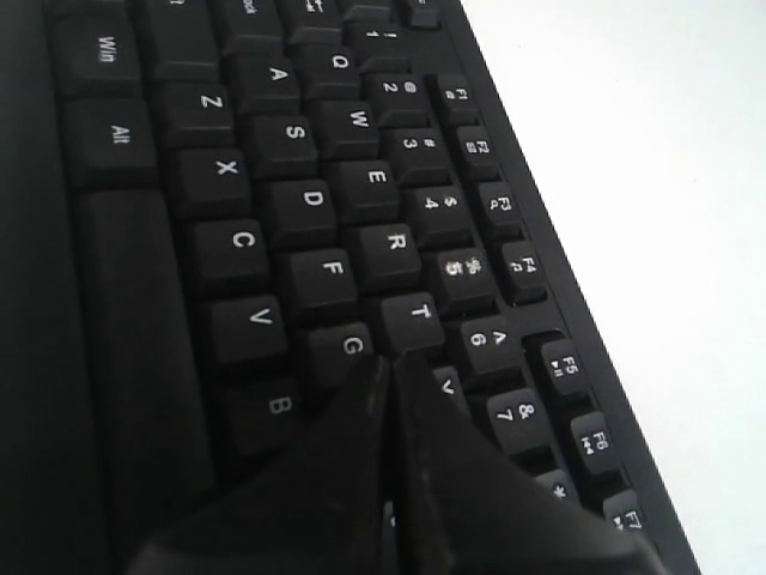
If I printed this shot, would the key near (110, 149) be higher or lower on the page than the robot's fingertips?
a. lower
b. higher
b
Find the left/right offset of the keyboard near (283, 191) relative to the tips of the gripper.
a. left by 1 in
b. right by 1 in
a
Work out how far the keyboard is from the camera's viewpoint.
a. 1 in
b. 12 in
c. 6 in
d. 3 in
c
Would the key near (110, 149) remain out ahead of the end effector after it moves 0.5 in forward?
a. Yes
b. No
a
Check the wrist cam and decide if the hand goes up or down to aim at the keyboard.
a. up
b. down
a
